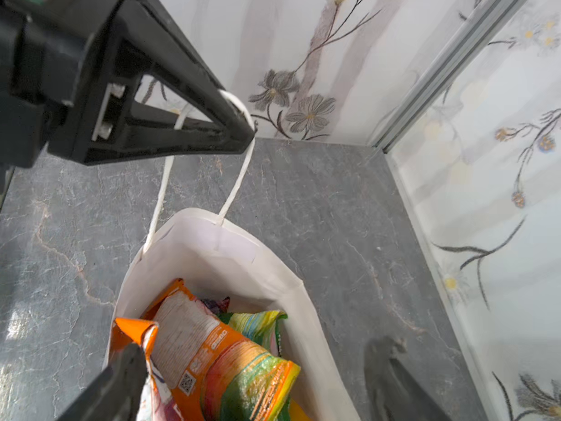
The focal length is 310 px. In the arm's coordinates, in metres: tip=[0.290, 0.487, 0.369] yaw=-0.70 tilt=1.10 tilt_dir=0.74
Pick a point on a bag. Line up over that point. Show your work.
Bag: pixel (199, 249)
Spot straight below the gripper: (191, 396)
Offset right in the picture ≈ -0.006 m, after correcting for the viewing angle (in raw pixels, the point is right of the landing spot)
Offset up in the picture ≈ 0.097 m
Picture right, in the arm's axes = (cos(yaw), sin(yaw)) = (cos(-0.70), sin(-0.70)) = (0.765, -0.644)
Picture up, in the arm's axes = (-sin(yaw), cos(yaw)) = (0.644, 0.765)
Move = offset right * picture right + offset up * picture up = -0.006 * (0.765, -0.644) + 0.097 * (0.644, 0.765) = (0.058, 0.078) m
New position = tip + move = (0.290, 0.487) + (0.058, 0.078) = (0.348, 0.565) m
Distance to move = sqrt(0.058^2 + 0.078^2) = 0.097 m
Lined up before the move (within 0.02 m)? 0.097 >= 0.02, so no
